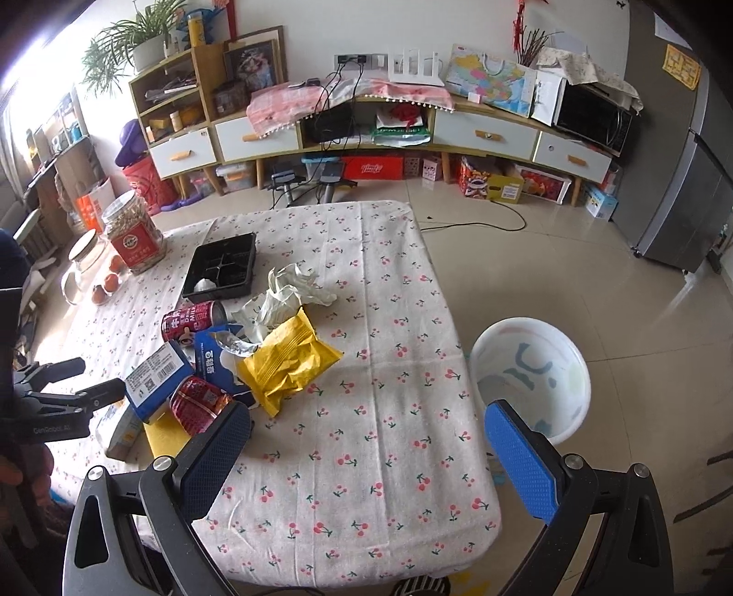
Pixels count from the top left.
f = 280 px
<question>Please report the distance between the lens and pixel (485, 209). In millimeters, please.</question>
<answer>1057 mm.</answer>
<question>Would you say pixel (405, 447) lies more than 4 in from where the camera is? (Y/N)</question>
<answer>Y.</answer>
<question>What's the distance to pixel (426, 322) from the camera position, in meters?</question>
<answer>0.356 m.</answer>
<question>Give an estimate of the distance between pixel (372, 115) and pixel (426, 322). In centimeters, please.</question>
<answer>114.3 cm.</answer>
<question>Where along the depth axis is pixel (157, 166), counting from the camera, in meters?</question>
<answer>0.938 m.</answer>
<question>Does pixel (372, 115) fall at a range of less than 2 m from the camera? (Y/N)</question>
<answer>Y.</answer>
